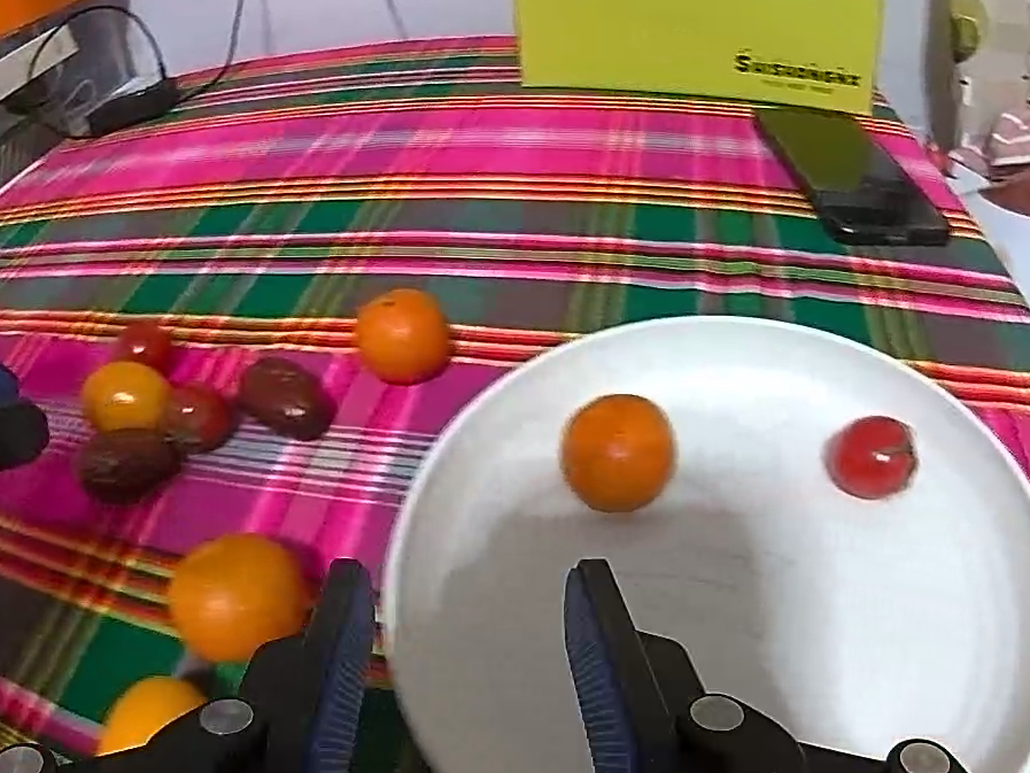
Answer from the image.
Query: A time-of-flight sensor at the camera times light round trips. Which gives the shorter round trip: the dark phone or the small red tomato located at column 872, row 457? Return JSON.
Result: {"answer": "the small red tomato"}
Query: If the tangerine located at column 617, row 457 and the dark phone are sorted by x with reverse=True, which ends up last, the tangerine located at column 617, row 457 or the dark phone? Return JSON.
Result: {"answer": "the tangerine"}
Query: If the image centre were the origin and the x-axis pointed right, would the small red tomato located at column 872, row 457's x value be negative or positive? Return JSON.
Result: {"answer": "positive"}
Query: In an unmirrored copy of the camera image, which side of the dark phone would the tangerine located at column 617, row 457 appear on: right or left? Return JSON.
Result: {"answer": "left"}
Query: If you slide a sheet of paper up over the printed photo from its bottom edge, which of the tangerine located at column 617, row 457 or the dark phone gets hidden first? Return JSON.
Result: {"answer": "the tangerine"}
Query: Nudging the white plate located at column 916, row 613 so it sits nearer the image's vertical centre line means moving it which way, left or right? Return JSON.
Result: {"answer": "left"}
